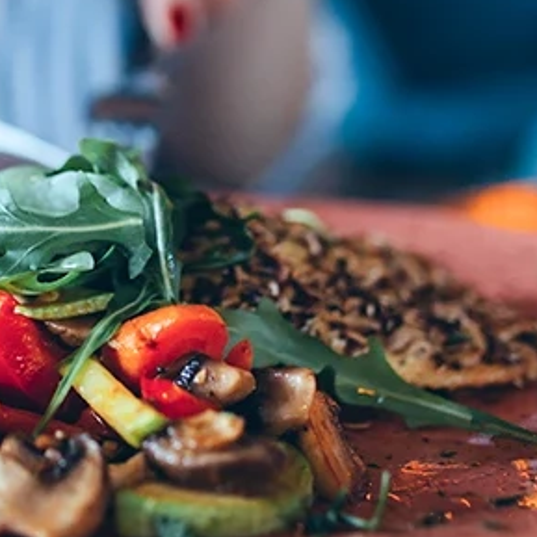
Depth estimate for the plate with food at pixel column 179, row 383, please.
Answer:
44.6 cm
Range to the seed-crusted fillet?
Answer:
52.6 cm
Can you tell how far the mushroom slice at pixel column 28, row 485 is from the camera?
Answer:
40.0 cm
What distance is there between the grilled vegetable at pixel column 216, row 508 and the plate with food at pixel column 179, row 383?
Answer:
4.8 cm
